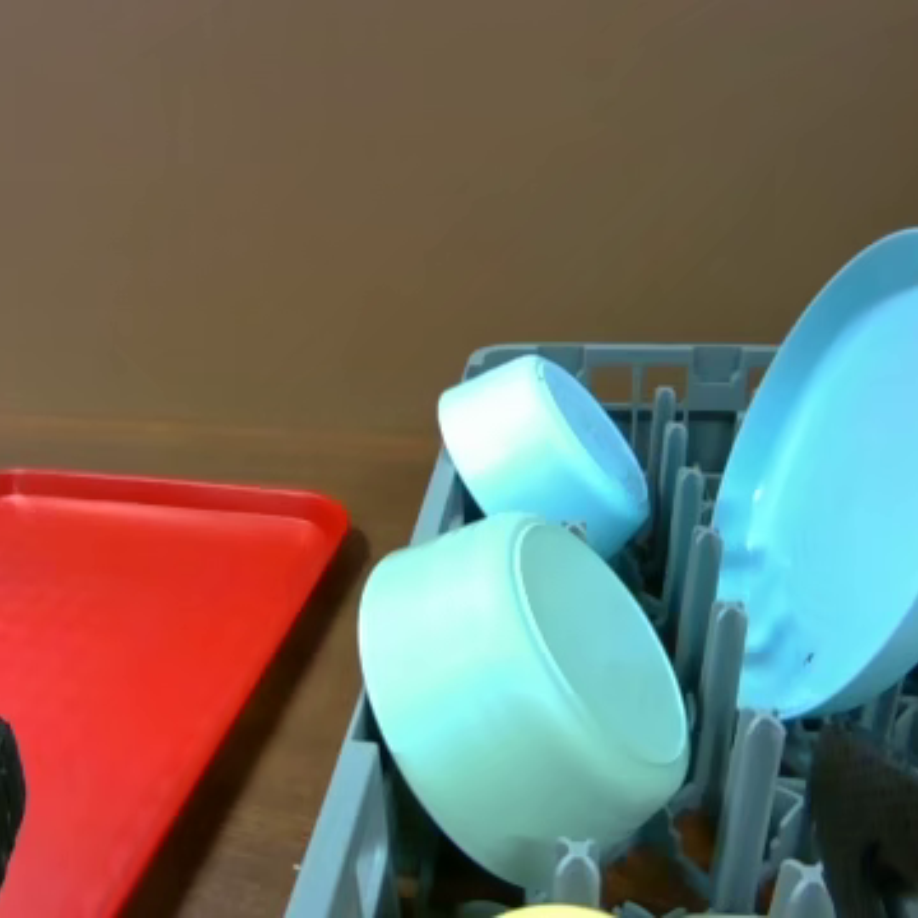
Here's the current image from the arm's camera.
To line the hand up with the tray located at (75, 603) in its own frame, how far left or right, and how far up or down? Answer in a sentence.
Move 191 mm to the left and 193 mm down.
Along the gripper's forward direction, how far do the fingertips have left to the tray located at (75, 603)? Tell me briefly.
The tray located at (75, 603): 310 mm.
